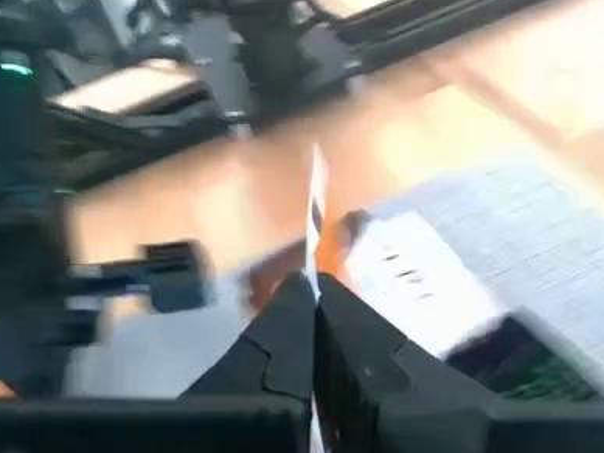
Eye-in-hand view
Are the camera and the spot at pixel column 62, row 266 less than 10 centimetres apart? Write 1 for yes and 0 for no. 0
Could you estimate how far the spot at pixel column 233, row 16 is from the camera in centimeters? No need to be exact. 39
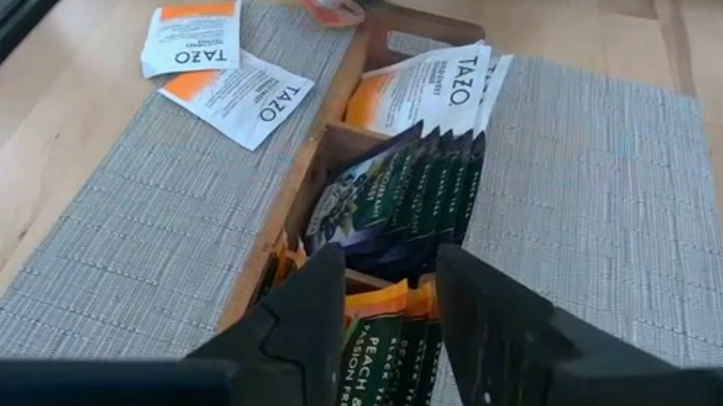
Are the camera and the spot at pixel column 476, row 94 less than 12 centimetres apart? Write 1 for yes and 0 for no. 0
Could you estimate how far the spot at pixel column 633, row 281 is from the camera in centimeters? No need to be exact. 26
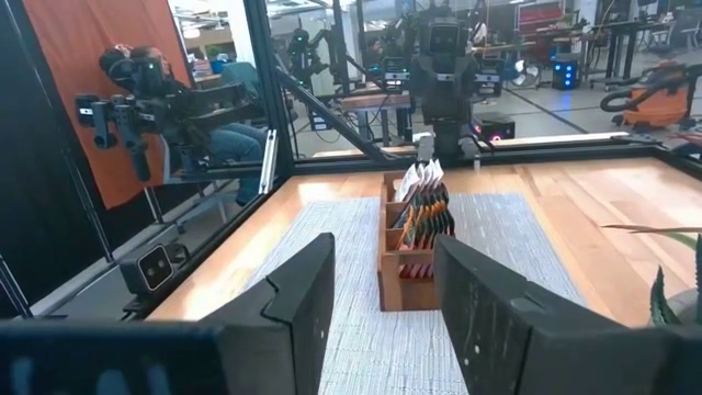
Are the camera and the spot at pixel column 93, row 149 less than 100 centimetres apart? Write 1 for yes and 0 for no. 0
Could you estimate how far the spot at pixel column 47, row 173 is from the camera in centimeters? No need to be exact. 198
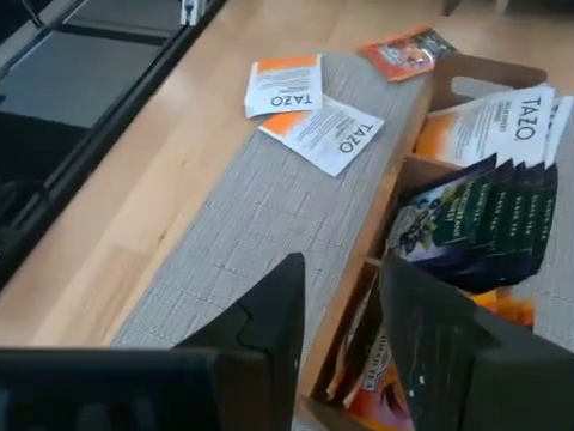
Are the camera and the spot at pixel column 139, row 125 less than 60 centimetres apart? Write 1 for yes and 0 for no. 1
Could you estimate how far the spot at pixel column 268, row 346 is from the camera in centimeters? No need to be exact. 6
